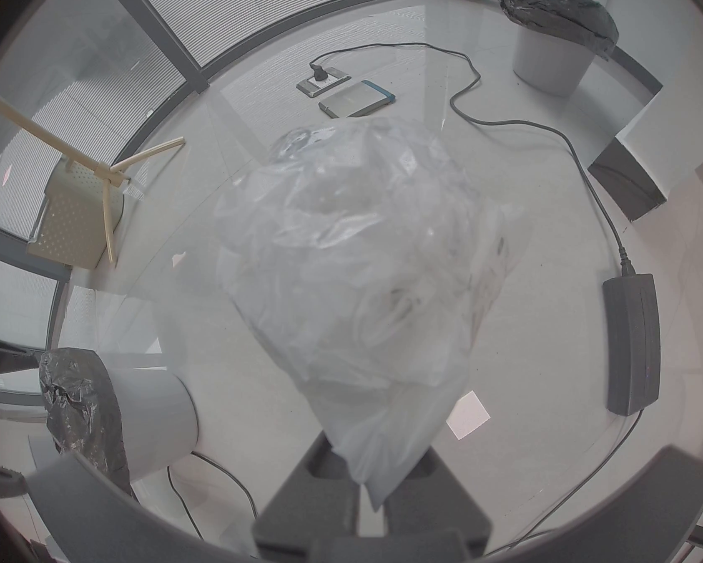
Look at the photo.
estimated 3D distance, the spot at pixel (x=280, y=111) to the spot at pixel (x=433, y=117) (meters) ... 0.368
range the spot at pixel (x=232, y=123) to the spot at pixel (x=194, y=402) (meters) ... 0.691
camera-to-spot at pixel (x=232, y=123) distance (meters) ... 0.492
